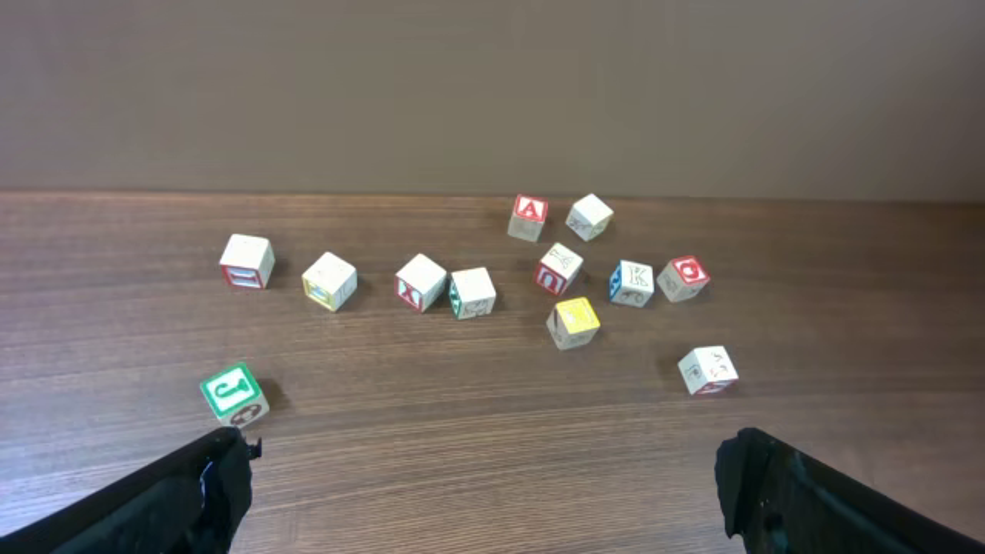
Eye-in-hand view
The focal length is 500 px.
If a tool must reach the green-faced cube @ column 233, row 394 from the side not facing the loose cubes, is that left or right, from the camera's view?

left

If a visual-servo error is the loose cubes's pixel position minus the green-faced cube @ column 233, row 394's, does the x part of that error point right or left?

right

